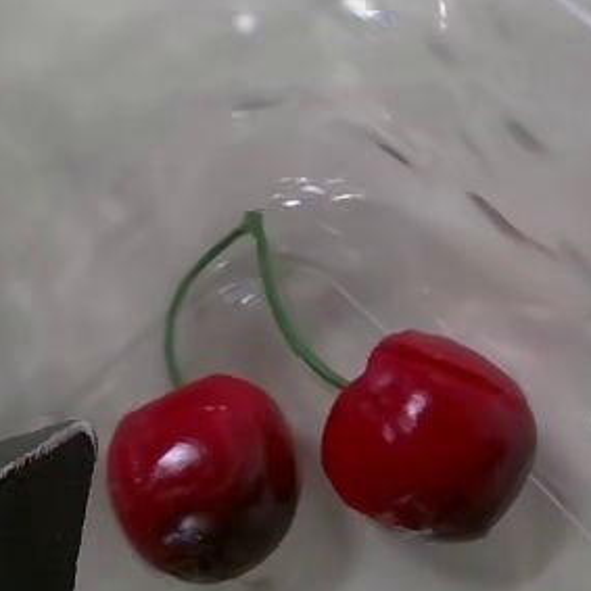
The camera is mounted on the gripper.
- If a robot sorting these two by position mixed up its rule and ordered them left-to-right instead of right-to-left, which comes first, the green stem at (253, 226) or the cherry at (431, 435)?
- the green stem
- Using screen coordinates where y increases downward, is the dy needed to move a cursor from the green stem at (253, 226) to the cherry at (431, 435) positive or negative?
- positive
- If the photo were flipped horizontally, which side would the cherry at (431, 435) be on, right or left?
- left
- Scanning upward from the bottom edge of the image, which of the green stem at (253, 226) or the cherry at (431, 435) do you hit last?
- the green stem
